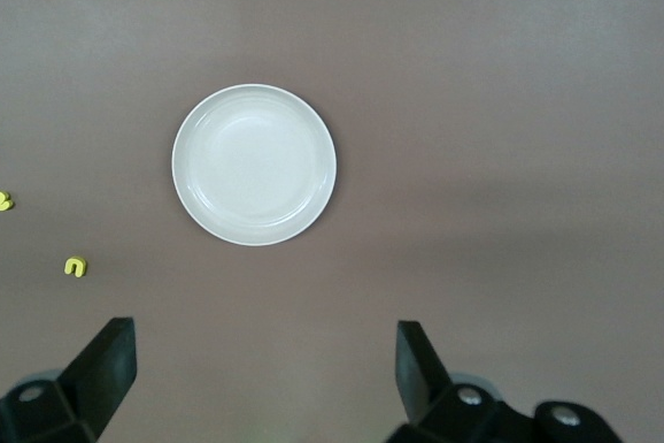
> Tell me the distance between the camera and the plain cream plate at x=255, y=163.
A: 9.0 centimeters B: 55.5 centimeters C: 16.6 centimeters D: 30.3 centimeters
B
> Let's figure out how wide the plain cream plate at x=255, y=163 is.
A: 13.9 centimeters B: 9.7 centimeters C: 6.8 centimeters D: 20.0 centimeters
D
